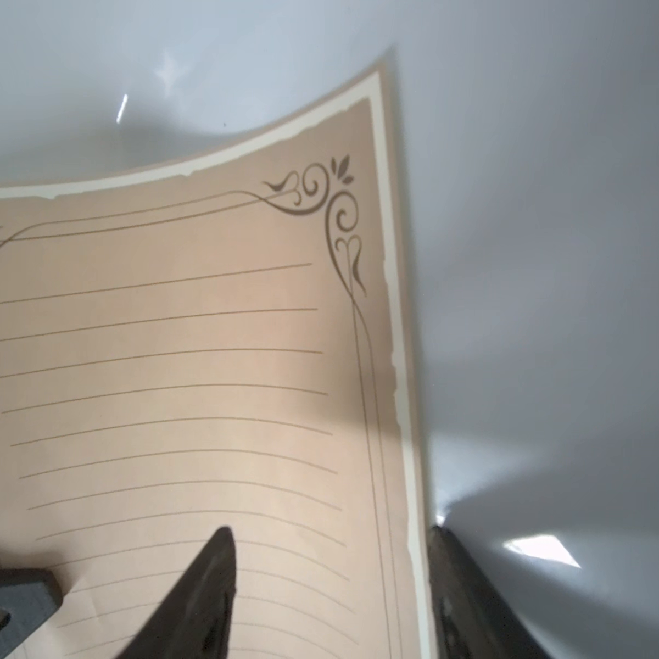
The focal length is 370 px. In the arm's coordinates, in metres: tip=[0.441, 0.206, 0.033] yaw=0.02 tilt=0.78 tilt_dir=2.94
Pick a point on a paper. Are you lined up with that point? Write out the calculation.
Paper: pixel (142, 337)
Where the gripper would land if it went straight down: (374, 506)
Error right in the picture ≈ -0.078 m
Error up in the picture ≈ 0.037 m
Picture right, in the arm's axes = (cos(yaw), sin(yaw)) = (cos(0.02), sin(0.02)) = (1.000, 0.020)
Picture up, in the arm's axes = (-sin(yaw), cos(yaw)) = (-0.020, 1.000)
Move = error right × picture right + error up × picture up = -0.078 × (1.000, 0.020) + 0.037 × (-0.020, 1.000) = (-0.079, 0.035) m
Goal = tip + move = (0.441, 0.206) + (-0.079, 0.035) = (0.362, 0.241) m
Distance to move = √((-0.079)² + 0.035²) = 0.086 m
Lined up (within 0.02 m)? 0.086 ≥ 0.02, so no
